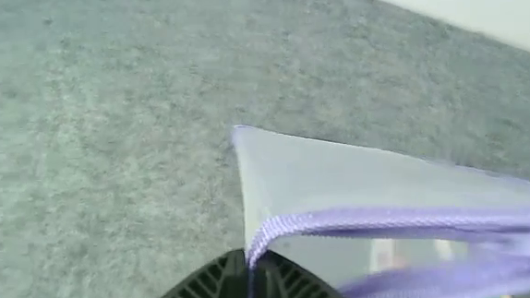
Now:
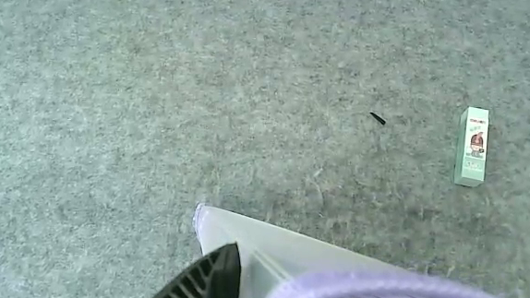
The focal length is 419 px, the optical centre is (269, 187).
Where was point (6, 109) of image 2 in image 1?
out of view
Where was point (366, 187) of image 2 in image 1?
out of view
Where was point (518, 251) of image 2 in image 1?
out of view
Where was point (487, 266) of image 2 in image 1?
out of view
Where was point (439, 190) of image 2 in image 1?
out of view
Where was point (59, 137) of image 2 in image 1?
out of view
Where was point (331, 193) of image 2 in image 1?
out of view
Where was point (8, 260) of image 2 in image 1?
out of view
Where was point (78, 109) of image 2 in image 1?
out of view
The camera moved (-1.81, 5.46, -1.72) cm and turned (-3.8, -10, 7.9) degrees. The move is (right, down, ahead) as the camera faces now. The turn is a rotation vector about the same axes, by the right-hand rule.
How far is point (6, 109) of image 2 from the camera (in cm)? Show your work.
Match in image 1: out of view, so can't triangulate
Depth by eye ≈ 27.7 cm
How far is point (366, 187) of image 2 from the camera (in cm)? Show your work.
Match in image 1: out of view, so can't triangulate
Depth by eye ≈ 29.4 cm
